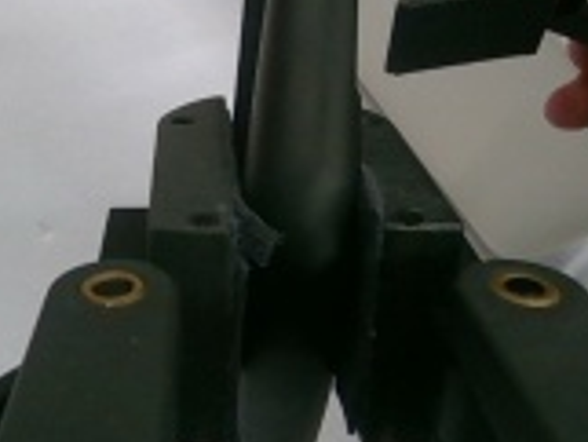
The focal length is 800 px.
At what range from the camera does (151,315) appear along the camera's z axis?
0.071m

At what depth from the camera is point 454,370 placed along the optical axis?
0.080 metres

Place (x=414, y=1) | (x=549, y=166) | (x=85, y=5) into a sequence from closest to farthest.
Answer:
(x=414, y=1)
(x=85, y=5)
(x=549, y=166)

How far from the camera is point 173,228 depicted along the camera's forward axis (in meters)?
0.080

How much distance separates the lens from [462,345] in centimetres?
7.6

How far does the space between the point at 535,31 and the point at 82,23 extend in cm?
17.5

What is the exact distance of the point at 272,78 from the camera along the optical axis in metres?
0.095

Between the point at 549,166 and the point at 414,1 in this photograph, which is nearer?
the point at 414,1

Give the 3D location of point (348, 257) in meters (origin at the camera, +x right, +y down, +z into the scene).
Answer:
(0.006, 0.004, 0.091)

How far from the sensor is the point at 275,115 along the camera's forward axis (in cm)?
9.2

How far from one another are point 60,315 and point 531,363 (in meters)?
0.040

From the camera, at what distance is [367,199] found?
0.292 ft

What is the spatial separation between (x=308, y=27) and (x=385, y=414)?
0.046 metres

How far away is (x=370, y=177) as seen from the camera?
0.091 m

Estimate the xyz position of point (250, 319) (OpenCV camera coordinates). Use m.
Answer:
(-0.005, 0.011, 0.094)

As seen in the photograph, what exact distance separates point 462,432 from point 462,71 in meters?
0.282

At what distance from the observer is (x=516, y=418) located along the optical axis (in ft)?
0.213

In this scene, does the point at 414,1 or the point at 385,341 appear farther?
the point at 414,1

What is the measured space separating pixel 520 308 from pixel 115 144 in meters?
0.231

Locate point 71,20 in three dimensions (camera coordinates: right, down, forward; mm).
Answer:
(-88, -79, 300)

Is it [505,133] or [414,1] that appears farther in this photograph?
[505,133]

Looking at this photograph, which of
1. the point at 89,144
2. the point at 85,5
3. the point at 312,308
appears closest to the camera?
the point at 312,308

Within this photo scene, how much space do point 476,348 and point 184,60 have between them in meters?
0.272
